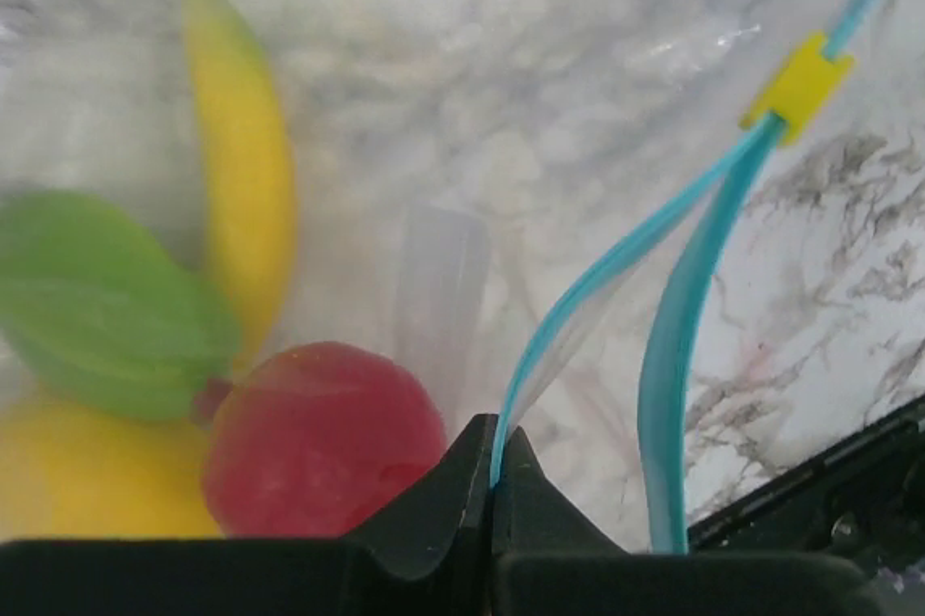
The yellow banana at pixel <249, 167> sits 25.0 cm from the camera.
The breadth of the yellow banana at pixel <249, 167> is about 3.2 cm.
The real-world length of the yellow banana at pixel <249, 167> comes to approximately 13.4 cm.
